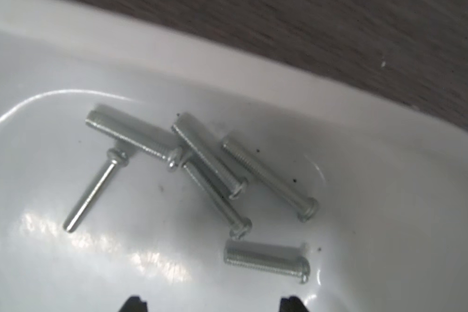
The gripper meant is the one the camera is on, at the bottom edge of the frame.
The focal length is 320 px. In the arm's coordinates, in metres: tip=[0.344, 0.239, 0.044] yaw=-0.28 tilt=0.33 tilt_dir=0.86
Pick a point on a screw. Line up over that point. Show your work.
Screw: pixel (306, 206)
Spot straight below the gripper: (212, 257)
Offset right in the image ≈ 0.036 m
Offset up in the image ≈ 0.019 m
Image right, in the arm's axes = (cos(yaw), sin(yaw)) = (cos(-0.28), sin(-0.28)) = (0.961, -0.276)
Image up, in the arm's axes = (-sin(yaw), cos(yaw)) = (0.276, 0.961)
Move = offset right × image right + offset up × image up = 0.036 × (0.961, -0.276) + 0.019 × (0.276, 0.961) = (0.040, 0.008) m
Goal = tip + move = (0.344, 0.239) + (0.040, 0.008) = (0.384, 0.247) m
Distance to move = √(0.040² + 0.008²) = 0.041 m
Lined up before moving (within 0.02 m)? 0.041 ≥ 0.02, so no
